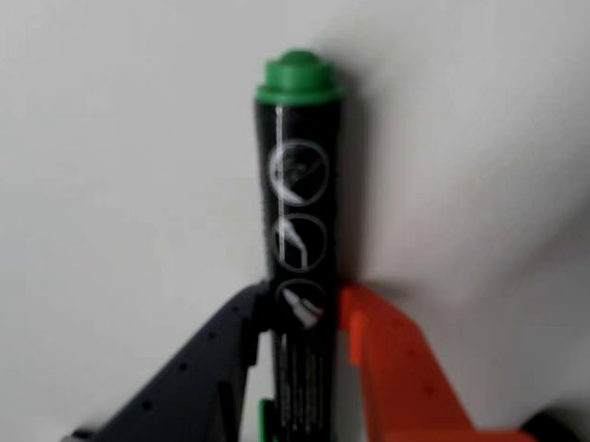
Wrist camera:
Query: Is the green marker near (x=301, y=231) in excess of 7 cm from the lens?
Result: yes
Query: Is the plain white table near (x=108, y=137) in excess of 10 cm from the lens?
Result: yes
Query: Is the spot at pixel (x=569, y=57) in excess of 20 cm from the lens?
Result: no
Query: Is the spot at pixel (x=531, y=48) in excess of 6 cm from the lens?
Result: yes
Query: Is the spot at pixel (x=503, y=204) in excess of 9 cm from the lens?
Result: yes
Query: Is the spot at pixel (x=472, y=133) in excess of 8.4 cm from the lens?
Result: yes
